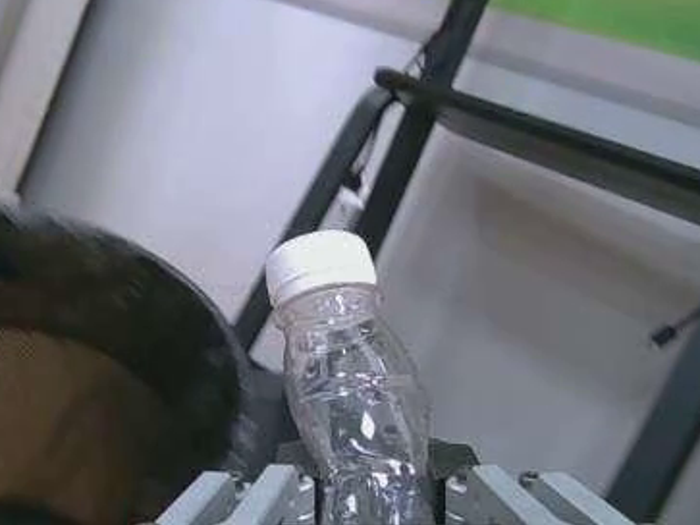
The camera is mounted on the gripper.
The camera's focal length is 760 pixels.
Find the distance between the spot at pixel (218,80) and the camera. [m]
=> Close to 1.511 m.
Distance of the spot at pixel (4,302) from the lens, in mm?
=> Close to 428 mm.
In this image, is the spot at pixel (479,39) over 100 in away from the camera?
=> no
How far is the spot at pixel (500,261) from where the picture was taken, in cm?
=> Somewhere near 118.0 cm.
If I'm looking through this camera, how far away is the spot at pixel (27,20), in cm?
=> The spot at pixel (27,20) sits about 158.8 cm away.
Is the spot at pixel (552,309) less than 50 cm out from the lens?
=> no
